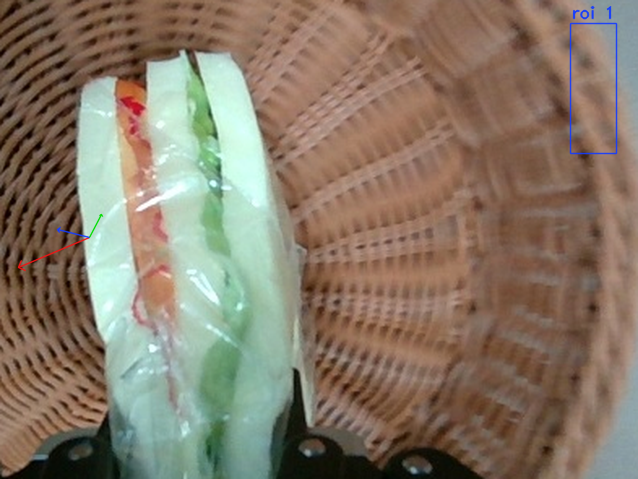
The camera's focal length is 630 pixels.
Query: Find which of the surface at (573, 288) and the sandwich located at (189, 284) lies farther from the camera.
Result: the surface at (573, 288)
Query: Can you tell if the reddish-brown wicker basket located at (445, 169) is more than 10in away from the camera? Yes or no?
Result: no
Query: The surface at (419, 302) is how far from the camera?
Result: 9.0in
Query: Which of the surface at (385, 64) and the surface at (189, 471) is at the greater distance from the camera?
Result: the surface at (385, 64)
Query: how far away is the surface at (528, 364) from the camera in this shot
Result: 8.4in
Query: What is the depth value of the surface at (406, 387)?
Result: 9.4in
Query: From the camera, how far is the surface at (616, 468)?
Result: 10.5in
